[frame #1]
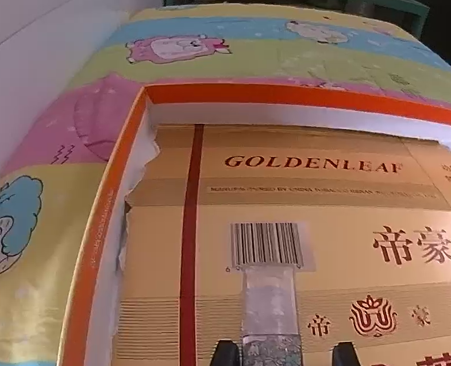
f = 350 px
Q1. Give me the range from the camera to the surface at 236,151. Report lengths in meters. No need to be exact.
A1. ~0.22 m

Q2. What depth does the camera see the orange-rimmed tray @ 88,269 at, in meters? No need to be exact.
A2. ~0.12 m

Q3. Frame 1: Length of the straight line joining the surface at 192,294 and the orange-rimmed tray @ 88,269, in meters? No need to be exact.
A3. ~0.04 m

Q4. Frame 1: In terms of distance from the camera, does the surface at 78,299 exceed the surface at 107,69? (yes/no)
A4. No

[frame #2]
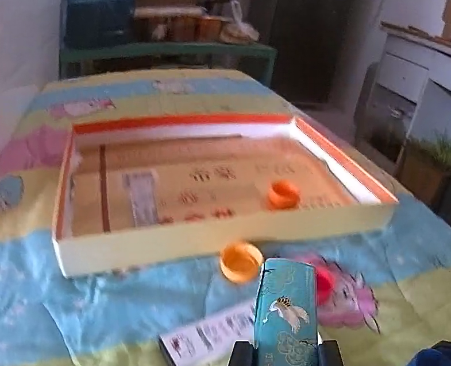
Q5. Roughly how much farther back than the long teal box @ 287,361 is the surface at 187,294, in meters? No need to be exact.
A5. ~0.12 m

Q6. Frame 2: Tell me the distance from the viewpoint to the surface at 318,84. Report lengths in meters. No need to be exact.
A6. ~2.51 m

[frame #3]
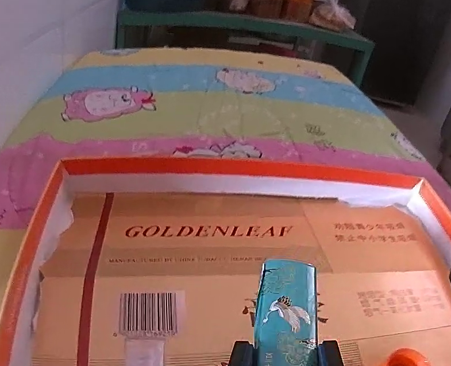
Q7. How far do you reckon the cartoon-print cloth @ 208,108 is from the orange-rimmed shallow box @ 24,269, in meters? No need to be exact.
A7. ~0.29 m

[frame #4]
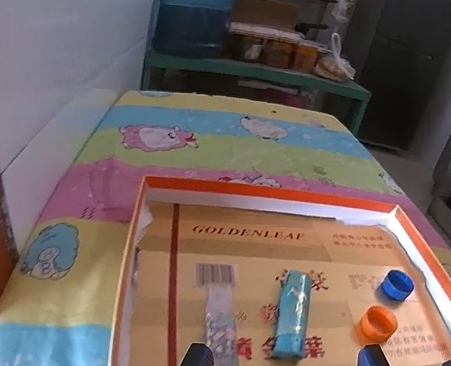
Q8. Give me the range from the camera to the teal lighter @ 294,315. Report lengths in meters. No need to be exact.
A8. ~0.25 m

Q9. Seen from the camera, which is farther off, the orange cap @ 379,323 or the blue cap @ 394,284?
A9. The blue cap

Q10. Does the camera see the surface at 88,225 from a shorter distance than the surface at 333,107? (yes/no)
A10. Yes

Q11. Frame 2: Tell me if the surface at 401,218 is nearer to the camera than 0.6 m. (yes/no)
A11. Yes

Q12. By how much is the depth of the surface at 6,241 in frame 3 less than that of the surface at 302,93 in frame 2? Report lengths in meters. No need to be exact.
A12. 2.29 m

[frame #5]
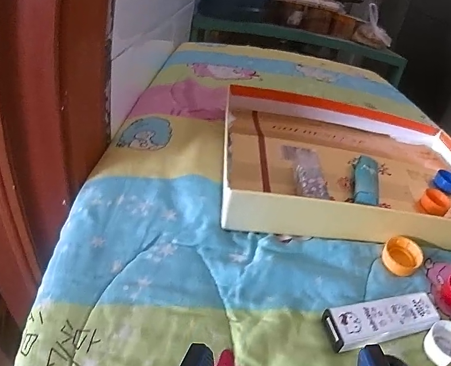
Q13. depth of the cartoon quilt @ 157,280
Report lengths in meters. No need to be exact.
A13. ~0.20 m

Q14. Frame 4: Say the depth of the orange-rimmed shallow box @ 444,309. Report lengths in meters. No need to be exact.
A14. ~0.28 m

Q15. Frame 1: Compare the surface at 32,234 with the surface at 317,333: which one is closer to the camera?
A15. The surface at 317,333

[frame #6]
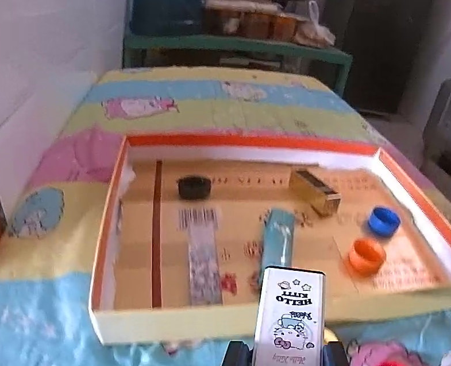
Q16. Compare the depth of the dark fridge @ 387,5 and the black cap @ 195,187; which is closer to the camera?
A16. The black cap

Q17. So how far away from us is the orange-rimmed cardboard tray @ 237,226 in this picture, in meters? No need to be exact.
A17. ~0.29 m

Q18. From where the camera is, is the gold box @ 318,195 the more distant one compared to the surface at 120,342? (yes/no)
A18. Yes

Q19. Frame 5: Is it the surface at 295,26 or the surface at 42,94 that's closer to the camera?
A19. The surface at 42,94

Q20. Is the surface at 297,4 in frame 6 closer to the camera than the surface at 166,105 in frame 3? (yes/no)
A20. No

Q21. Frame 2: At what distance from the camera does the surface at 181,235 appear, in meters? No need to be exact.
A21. ~0.25 m

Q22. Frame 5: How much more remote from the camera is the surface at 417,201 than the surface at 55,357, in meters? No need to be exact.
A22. ~0.16 m

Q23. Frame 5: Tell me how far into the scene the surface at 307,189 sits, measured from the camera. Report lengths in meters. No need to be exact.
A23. ~0.26 m

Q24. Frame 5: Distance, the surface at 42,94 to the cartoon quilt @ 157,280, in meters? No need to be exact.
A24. ~0.16 m

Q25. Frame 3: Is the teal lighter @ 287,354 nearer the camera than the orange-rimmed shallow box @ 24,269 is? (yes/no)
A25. Yes

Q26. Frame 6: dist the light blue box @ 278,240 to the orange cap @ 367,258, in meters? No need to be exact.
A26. ~0.08 m

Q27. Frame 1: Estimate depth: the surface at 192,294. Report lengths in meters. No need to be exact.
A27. ~0.14 m

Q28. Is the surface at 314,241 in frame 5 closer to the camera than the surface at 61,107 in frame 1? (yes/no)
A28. Yes

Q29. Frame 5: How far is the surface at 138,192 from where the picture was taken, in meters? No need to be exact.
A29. ~0.27 m

